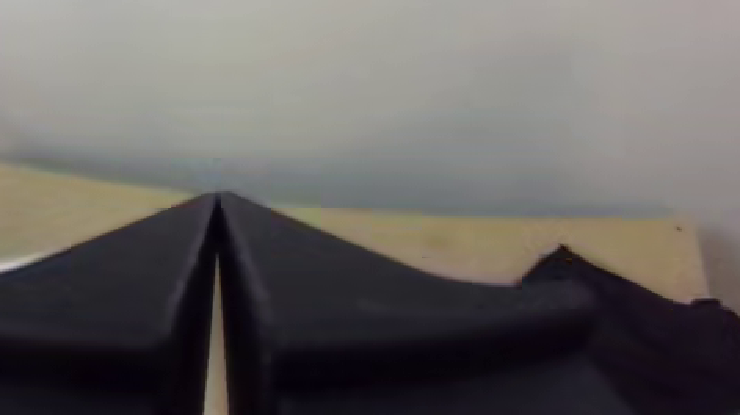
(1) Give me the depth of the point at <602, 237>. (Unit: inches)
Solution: 22.7 in.
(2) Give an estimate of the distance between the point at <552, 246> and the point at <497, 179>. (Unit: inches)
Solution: 4.9 in.
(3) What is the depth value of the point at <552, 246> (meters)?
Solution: 0.578 m.
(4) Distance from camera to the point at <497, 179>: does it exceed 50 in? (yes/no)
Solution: No.
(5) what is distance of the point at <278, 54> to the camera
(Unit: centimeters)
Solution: 59.0 cm.
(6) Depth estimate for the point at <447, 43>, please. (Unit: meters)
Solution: 0.552 m.
